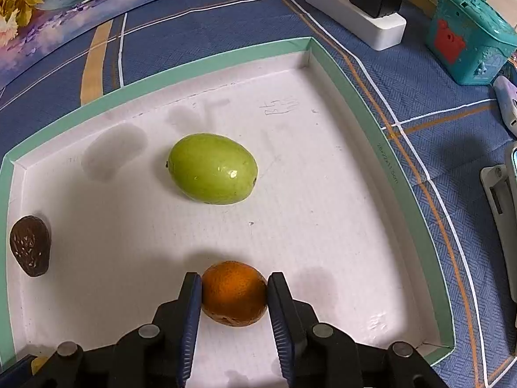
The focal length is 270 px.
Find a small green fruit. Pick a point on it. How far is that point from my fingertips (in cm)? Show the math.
Where the fingertips would meet: pixel (233, 285), depth ≈ 12.9 cm
Small green fruit: pixel (213, 169), depth ≈ 13.3 cm
Forward = object depth − fingertip depth = 13.3 − 12.9 = 0.4 cm
Right of the fingertips ≈ -1.0 cm
Down from the fingertips ≈ -5.7 cm
Distance = √(forward² + right² + down²) = √(0.4² + (-1.0)² + (-5.7)²) = 5.8 cm
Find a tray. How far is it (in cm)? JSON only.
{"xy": [331, 215], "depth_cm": 15.1}
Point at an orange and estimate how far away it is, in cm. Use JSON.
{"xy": [233, 289], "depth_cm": 11.1}
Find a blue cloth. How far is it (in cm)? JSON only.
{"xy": [451, 131], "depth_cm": 15.5}
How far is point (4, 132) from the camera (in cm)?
23.3
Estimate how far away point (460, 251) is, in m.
0.129
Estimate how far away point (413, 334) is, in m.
0.119
